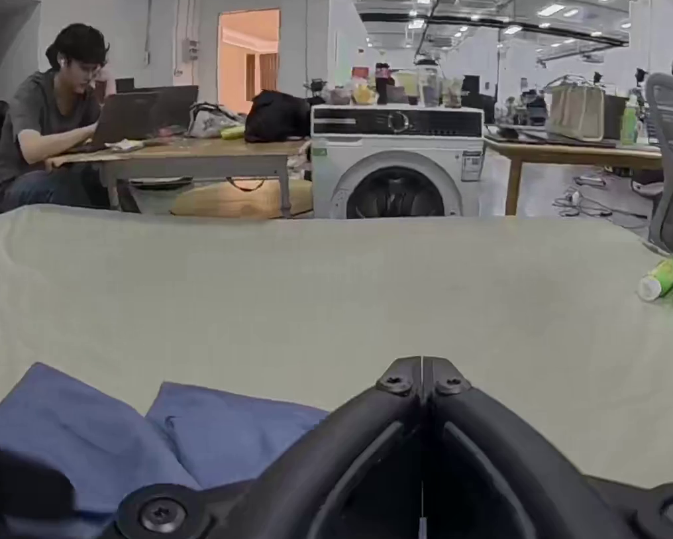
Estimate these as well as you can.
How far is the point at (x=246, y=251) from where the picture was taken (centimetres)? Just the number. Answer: 78.8
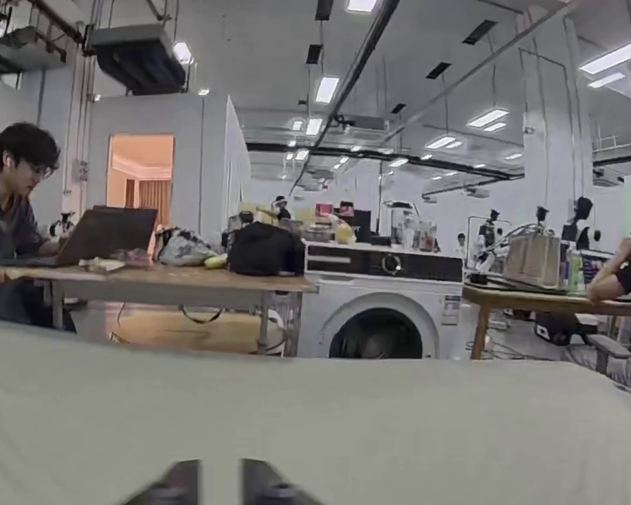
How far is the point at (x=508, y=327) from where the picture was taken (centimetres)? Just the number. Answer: 429.7
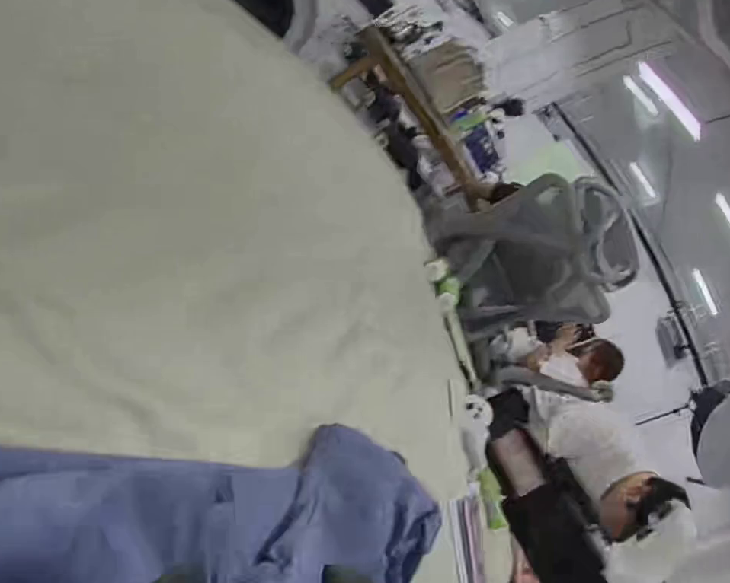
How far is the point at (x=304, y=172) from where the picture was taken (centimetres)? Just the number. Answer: 55.8
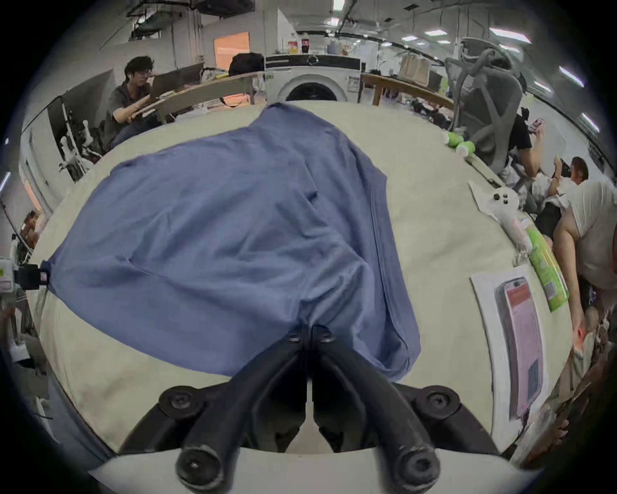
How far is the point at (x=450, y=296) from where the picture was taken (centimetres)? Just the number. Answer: 12.8
